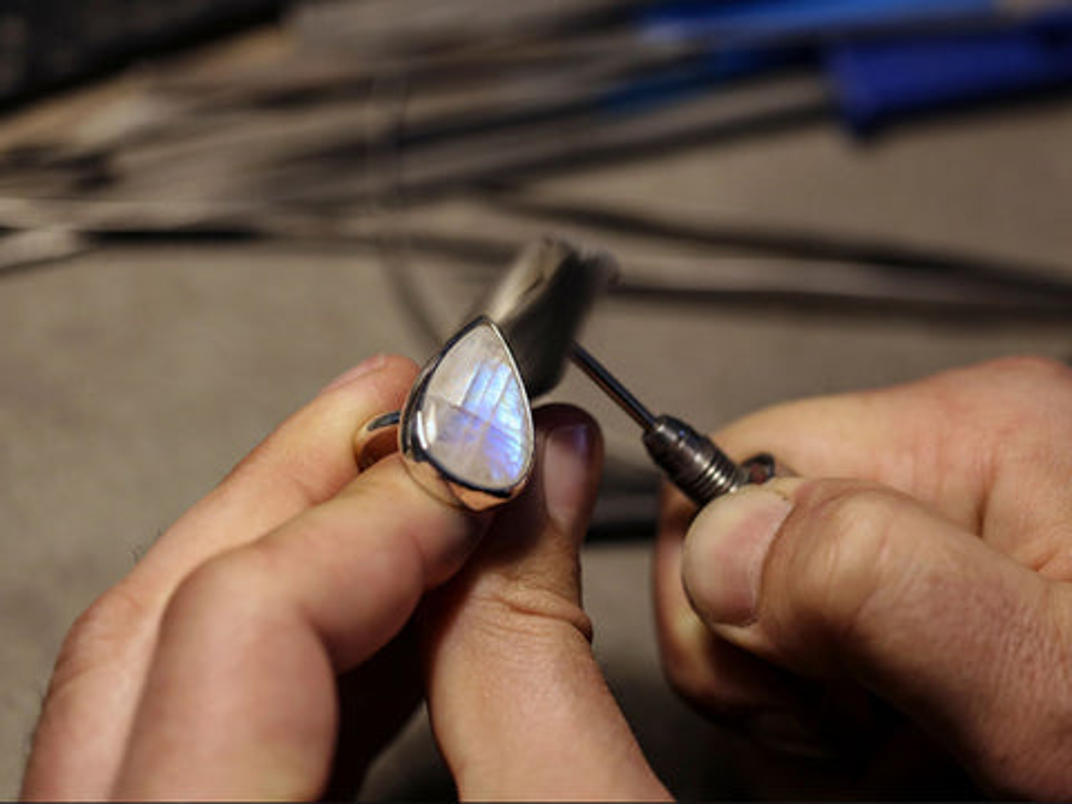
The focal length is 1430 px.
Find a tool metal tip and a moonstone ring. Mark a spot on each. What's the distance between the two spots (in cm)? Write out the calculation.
Tool metal tip: pixel (548, 304), depth ≈ 19.4 cm
Moonstone ring: pixel (463, 423), depth ≈ 16.0 cm
Difference across the image ≈ 1.8 cm
Depth difference = 19.4 − 16.0 = 3.4 cm
Distance = √(difference across the image² + depth difference²) = √(1.8² + 3.4²) = 3.8 cm
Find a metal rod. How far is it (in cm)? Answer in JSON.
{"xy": [613, 387], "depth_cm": 19.2}
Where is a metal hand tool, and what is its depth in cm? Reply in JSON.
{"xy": [552, 342], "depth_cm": 19.0}
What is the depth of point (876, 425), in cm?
20.9
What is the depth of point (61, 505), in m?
0.236
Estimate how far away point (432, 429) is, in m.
0.158
